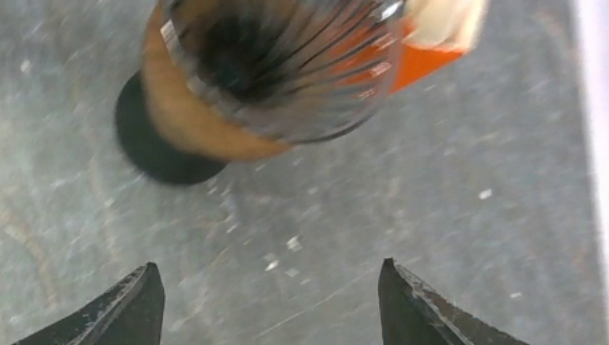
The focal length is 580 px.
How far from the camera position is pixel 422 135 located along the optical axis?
522 millimetres

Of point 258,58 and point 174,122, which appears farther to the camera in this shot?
point 258,58

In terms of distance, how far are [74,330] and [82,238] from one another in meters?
0.305

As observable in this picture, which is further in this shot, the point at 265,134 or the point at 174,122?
the point at 174,122

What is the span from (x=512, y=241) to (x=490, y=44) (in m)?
0.191

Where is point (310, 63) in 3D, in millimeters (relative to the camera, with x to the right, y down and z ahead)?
(3, -54, 292)

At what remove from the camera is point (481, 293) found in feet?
1.716

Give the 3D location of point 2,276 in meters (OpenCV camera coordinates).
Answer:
(-0.192, 0.066, 0.353)

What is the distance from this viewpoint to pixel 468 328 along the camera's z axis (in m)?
0.099

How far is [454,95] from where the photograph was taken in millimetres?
546

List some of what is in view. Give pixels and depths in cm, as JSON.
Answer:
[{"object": "dripper", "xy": [281, 16], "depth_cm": 29.6}]

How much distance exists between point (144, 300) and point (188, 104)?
16.4 cm

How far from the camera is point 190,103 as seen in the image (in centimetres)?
27.6

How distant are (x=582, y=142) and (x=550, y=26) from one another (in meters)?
0.125

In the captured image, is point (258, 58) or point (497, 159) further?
point (497, 159)

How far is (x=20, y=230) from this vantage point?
0.363 metres

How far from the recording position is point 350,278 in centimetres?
46.6

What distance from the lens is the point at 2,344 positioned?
346 mm
